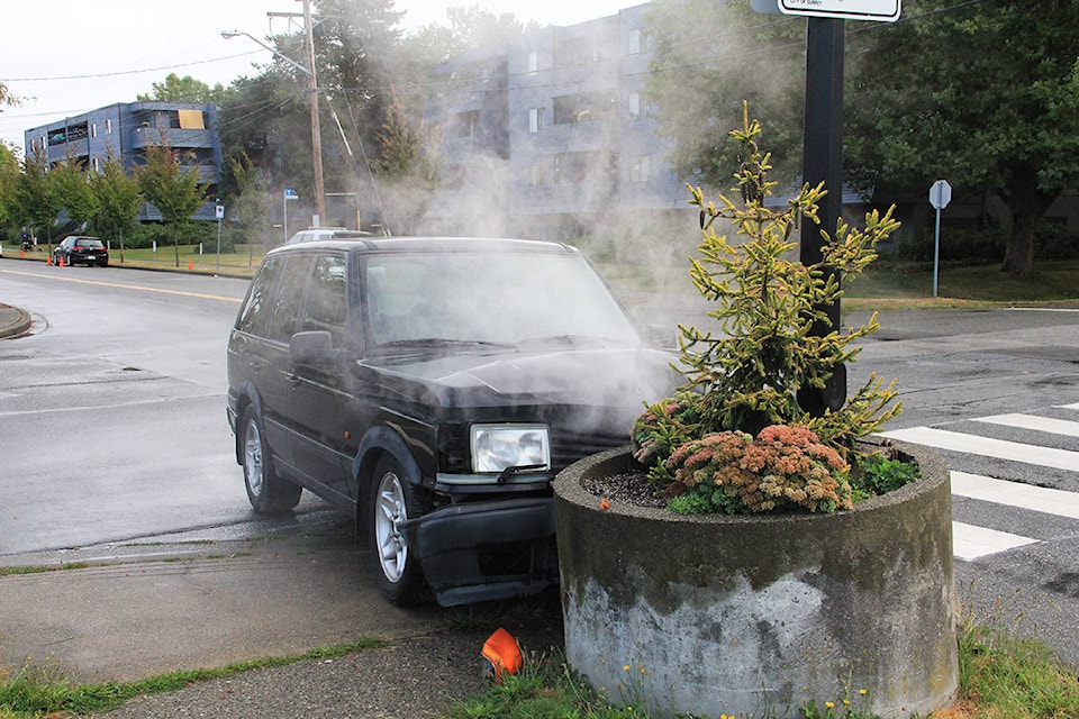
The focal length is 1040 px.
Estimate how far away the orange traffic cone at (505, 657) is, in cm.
387.5
